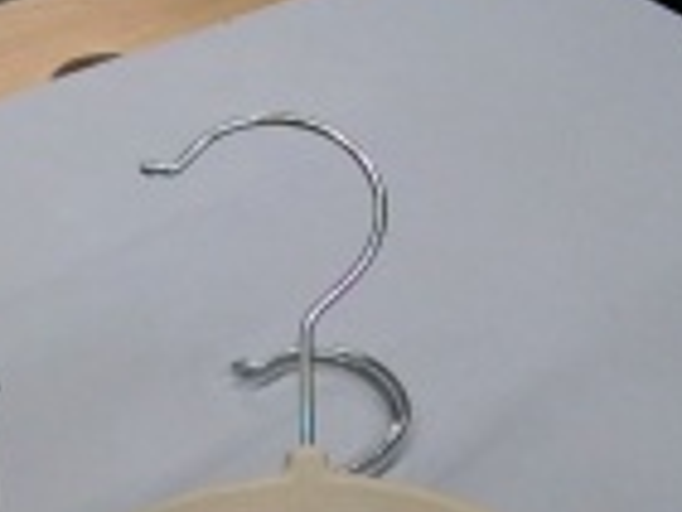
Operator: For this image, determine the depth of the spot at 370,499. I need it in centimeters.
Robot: approximately 18.0 centimeters
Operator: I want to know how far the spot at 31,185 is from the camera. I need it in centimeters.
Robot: approximately 36.7 centimeters
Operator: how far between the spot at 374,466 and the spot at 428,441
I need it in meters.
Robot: approximately 0.019 meters
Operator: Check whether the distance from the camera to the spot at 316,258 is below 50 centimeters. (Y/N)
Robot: Y
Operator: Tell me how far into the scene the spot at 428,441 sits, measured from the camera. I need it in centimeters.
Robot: approximately 30.2 centimeters
